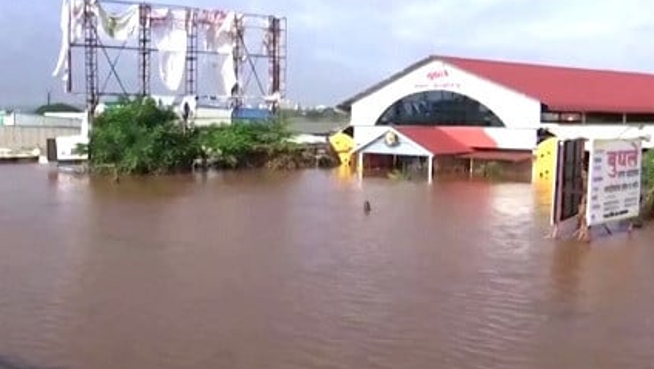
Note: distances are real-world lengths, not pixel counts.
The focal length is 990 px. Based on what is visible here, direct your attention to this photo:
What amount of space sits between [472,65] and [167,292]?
28.9 m

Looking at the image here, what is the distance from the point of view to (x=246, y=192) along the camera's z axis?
90.6 ft

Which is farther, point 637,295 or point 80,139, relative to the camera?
point 80,139

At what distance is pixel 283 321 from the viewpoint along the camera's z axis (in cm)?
1084

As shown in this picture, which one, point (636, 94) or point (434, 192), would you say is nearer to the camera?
point (434, 192)

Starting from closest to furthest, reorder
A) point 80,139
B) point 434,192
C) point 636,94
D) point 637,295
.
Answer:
point 637,295
point 434,192
point 80,139
point 636,94

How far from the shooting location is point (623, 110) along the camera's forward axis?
40.1 metres

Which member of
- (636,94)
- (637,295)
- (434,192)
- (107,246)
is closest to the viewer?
(637,295)

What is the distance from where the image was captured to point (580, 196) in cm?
1842

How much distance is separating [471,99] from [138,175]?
1362 centimetres

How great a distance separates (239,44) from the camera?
4761cm

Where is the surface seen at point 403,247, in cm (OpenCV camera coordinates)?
(129, 108, 1697)

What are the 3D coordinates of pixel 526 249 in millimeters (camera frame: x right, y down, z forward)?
(3337, 1090, 16845)

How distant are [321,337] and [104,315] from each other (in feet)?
8.34

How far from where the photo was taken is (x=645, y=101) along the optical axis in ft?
141

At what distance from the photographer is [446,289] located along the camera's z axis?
13.0 metres

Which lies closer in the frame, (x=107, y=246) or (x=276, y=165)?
(x=107, y=246)

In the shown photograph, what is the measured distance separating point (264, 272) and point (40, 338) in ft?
15.6

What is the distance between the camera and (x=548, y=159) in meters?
32.5

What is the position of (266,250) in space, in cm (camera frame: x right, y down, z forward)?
(-100, 109, 1617)

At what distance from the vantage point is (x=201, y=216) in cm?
2109

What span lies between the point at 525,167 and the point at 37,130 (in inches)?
848

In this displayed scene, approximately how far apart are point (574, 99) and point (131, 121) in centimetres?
1696
